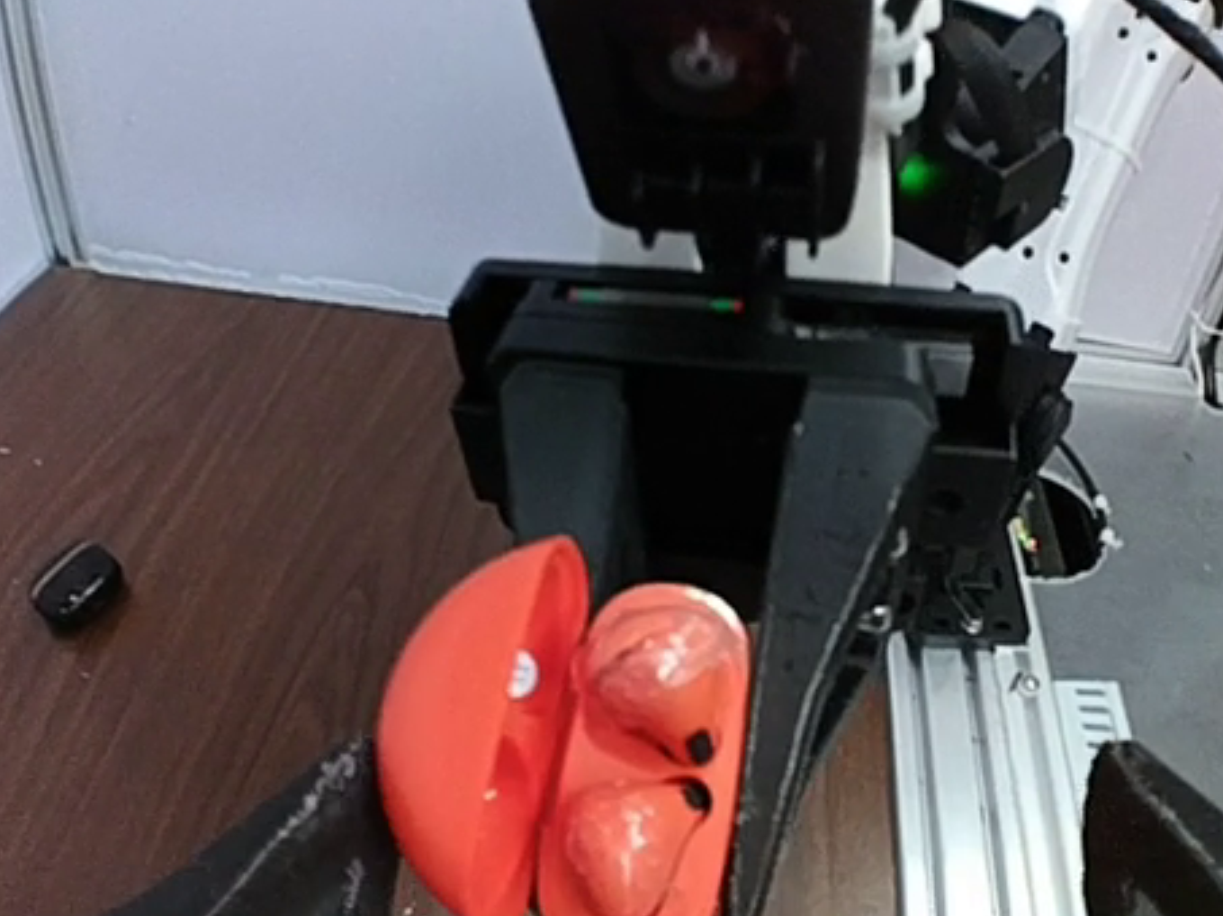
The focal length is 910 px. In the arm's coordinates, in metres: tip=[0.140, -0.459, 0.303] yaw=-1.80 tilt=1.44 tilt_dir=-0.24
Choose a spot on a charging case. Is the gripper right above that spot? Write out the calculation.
Charging case: at (495, 736)
Spot straight below the gripper: (738, 807)
Gap right in the image ≈ -0.027 m
Gap up in the image ≈ 0.000 m
Image right, in the arm's axes = (cos(yaw), sin(yaw)) = (cos(-1.80), sin(-1.80)) = (-0.227, -0.974)
Image up, in the arm's axes = (-sin(yaw), cos(yaw)) = (0.974, -0.227)
Move = gap right × image right + gap up × image up = -0.027 × (-0.227, -0.974) + 0.000 × (0.974, -0.227) = (0.006, 0.026) m
Target = tip + move = (0.140, -0.459) + (0.006, 0.026) = (0.146, -0.433) m
Length of the move = √(0.006² + 0.026²) = 0.027 m
Lined up (within 0.02 m)? 0.027 ≥ 0.02, so no
